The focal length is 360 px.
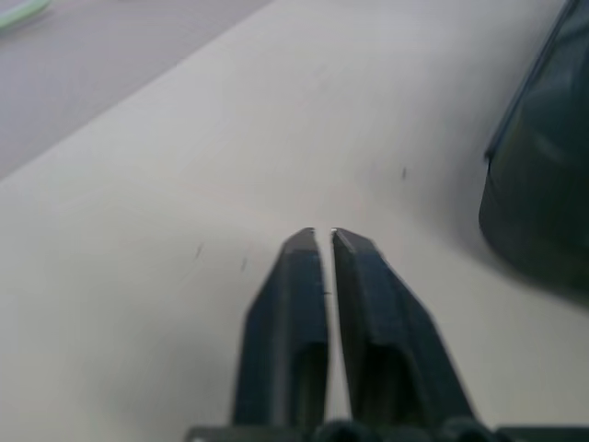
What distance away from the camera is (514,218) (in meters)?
0.121

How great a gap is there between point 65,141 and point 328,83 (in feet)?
0.503

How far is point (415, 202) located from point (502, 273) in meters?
0.040

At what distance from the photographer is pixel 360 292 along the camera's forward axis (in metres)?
0.068

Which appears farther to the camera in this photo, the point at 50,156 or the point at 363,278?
the point at 50,156

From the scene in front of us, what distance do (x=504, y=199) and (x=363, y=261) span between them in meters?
0.076

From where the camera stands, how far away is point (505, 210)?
0.405ft

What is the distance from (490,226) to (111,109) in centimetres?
21.3

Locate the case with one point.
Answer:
(542, 211)

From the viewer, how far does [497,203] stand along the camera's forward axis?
0.126 meters

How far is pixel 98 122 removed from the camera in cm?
21.1

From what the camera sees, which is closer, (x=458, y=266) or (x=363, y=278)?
(x=363, y=278)

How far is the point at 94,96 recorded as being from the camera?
0.230 m

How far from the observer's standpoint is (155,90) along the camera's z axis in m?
0.224

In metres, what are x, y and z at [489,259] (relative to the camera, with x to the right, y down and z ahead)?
(0.070, 0.014, 0.129)

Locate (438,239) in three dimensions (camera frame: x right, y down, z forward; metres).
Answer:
(0.054, 0.007, 0.134)

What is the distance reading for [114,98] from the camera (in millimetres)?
224
